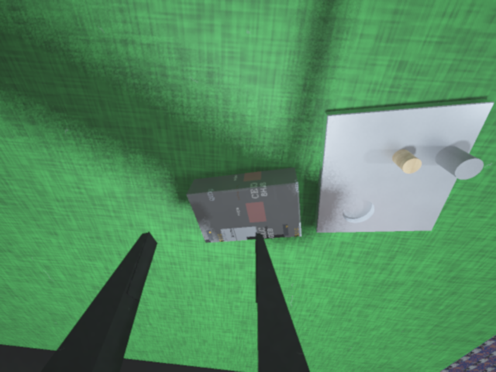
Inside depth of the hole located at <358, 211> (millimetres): 5 millimeters
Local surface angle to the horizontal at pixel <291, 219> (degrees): 0°
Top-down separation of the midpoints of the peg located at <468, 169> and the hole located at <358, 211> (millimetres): 63 millimeters
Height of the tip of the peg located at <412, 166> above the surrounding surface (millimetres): 13 millimeters
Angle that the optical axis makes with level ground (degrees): 56°
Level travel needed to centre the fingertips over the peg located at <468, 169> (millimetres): 155 millimeters
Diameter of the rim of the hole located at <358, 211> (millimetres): 23 millimeters
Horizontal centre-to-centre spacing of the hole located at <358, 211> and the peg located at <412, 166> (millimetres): 49 millimeters
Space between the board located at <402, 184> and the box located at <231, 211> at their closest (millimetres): 14 millimeters
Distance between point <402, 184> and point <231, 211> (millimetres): 121 millimeters
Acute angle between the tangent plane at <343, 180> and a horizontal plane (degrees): 0°
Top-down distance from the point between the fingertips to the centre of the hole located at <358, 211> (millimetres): 108 millimeters
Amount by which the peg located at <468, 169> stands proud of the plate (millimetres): 18 millimeters
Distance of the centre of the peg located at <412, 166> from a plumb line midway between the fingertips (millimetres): 128 millimeters
